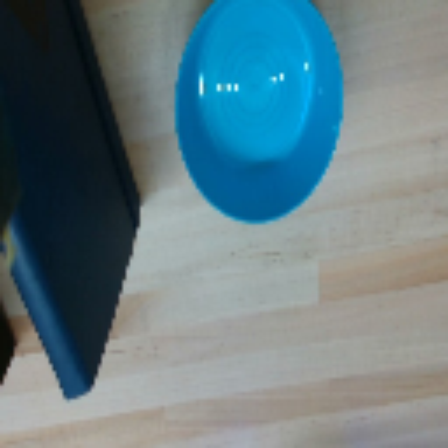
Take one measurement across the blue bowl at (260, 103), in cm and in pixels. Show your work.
True size ~ 11.6 cm
Edges: (176, 112), (341, 112)
Apparent size = 341 - 176 = 165 px
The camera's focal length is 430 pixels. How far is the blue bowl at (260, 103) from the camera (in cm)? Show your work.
Depth = focal length * true size / apparent size = 430 * 11.6 / 165 = 30.2 cm
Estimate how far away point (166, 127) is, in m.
0.338
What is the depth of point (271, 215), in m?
0.320
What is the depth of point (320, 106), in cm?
32.2
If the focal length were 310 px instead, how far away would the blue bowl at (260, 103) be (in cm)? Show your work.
Depth = focal length * true size / apparent size = 310 * 11.6 / 165 = 21.8 cm
